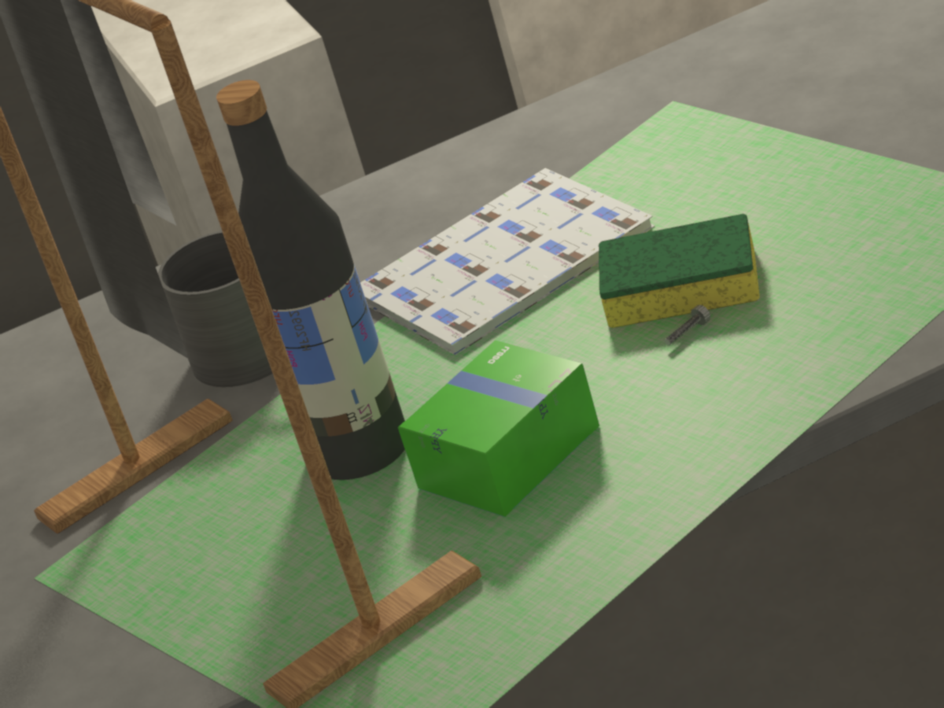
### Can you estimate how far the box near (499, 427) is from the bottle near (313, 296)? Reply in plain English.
The distance is about 0.16m.

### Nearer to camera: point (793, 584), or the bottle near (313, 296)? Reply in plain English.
The bottle near (313, 296) is the nearer one.

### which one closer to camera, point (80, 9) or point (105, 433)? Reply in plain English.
Point (80, 9) is closest.

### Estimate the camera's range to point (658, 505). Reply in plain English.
Looks like 1.74m.

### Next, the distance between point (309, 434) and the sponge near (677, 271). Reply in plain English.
They're about 0.41m apart.

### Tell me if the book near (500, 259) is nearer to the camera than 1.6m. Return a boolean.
false

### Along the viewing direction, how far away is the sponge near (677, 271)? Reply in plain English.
The sponge near (677, 271) sits about 1.91m away.

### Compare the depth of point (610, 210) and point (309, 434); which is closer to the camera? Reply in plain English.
It's point (309, 434).

